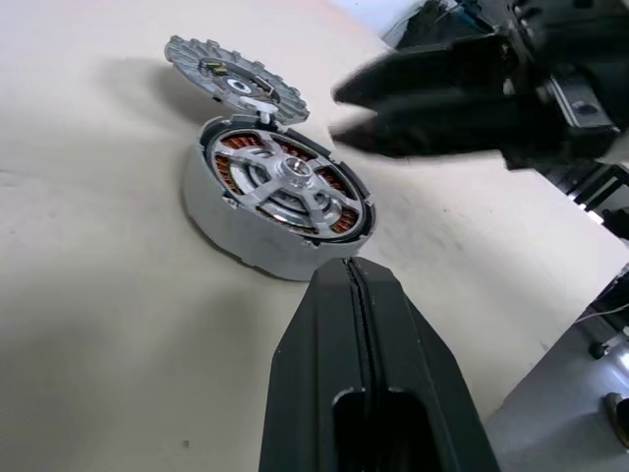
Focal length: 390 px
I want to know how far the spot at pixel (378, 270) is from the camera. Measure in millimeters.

85 millimeters

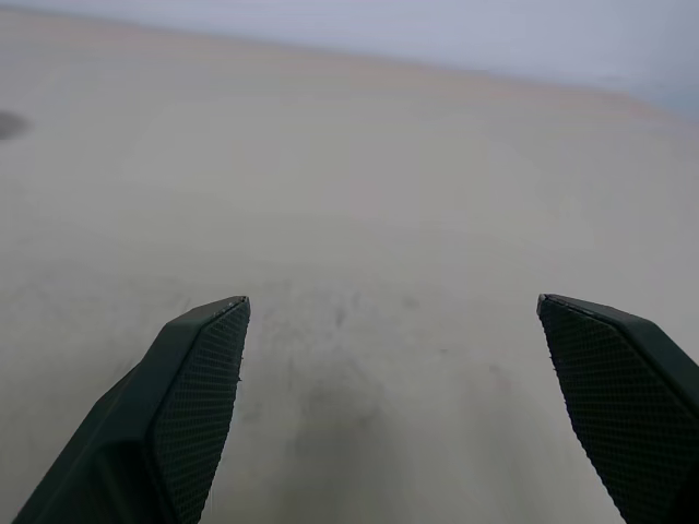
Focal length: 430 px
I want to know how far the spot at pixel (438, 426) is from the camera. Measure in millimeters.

126 millimeters

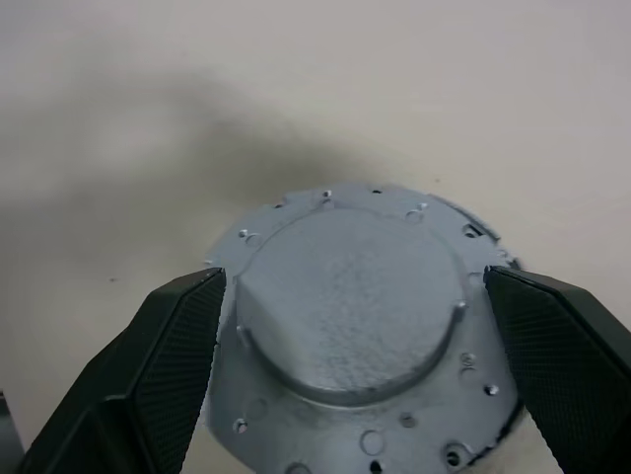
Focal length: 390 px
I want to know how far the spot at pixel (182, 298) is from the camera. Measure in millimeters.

75 millimeters

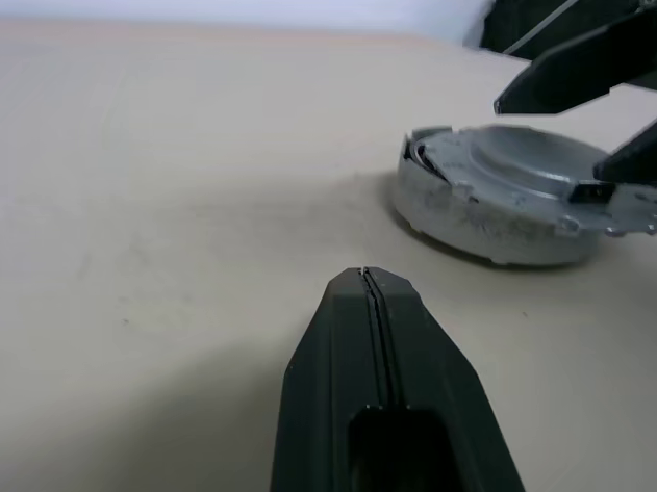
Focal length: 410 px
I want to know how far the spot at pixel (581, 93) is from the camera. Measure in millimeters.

183 millimeters

